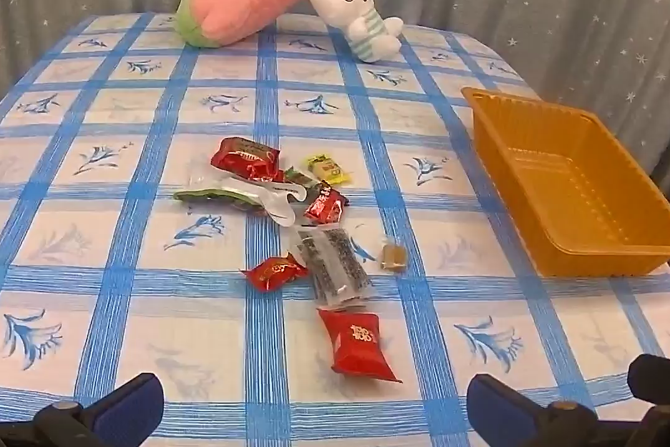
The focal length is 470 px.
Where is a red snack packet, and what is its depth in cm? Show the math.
Location: (246, 158)
Opposite edges: (218, 149), (277, 169)
Size in the image = sqrt((277 - 218)^2 + (169 - 149)^2) = 62 px
Real size: about 6.1 cm
Distance from the camera = focal length * real size / size in the image = 470 * 6.1 / 62 = 46.2 cm
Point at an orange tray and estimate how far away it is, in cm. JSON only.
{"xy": [586, 208], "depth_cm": 48.9}
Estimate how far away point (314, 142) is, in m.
0.498
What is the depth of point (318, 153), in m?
0.485
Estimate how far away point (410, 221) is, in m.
0.430
